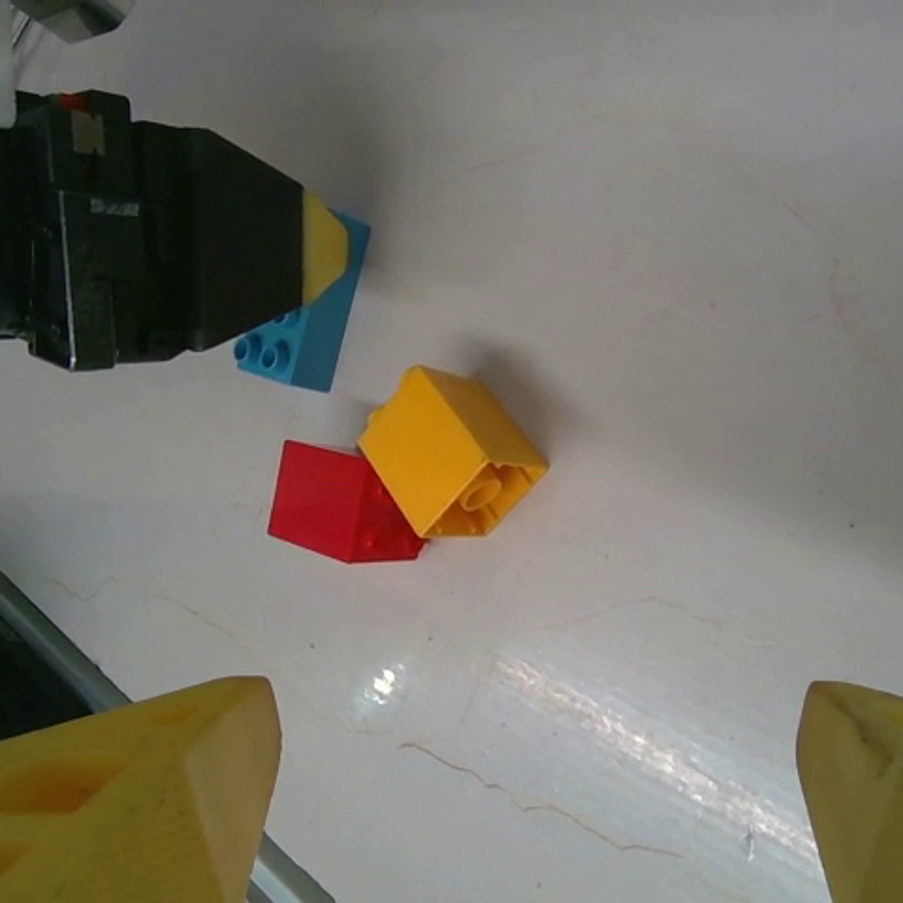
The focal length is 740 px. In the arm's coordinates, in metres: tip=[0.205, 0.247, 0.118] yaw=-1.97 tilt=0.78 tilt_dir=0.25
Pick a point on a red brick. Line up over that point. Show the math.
Red brick: pixel (330, 501)
Where the gripper would land: (757, 634)
Gap right in the image ≈ -0.119 m
Gap up in the image ≈ 0.035 m
Image right, in the arm's axes = (cos(yaw), sin(yaw)) = (cos(-1.97), sin(-1.97)) = (-0.389, -0.921)
Image up, in the arm's axes = (-sin(yaw), cos(yaw)) = (0.921, -0.389)
Move = gap right × image right + gap up × image up = -0.119 × (-0.389, -0.921) + 0.035 × (0.921, -0.389) = (0.079, 0.096) m
Target = tip + move = (0.205, 0.247) + (0.079, 0.096) = (0.284, 0.343) m
Distance to move = √(0.079² + 0.096²) = 0.124 m
Lined up already (within 0.02 m)? 0.124 ≥ 0.02, so no
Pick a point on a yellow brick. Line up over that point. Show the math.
Yellow brick: pixel (454, 452)
Where the gripper would land: (757, 634)
Gap right in the image ≈ -0.071 m
Gap up in the image ≈ 0.046 m
Image right, in the arm's axes = (cos(yaw), sin(yaw)) = (cos(-1.97), sin(-1.97)) = (-0.389, -0.921)
Image up, in the arm's axes = (-sin(yaw), cos(yaw)) = (0.921, -0.389)
Move = gap right × image right + gap up × image up = -0.071 × (-0.389, -0.921) + 0.046 × (0.921, -0.389) = (0.070, 0.047) m
Target = tip + move = (0.205, 0.247) + (0.070, 0.047) = (0.275, 0.294) m
Distance to move = √(0.070² + 0.047²) = 0.084 m
Lined up already (within 0.02 m)? 0.084 ≥ 0.02, so no
